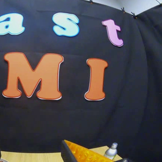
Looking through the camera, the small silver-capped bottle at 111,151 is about 44 centimetres away.
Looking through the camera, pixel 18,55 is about 61 centimetres away.
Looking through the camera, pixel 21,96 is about 61 centimetres away.
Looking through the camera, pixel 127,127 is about 86 centimetres away.
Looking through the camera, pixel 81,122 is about 73 centimetres away.
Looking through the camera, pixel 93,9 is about 80 centimetres away.
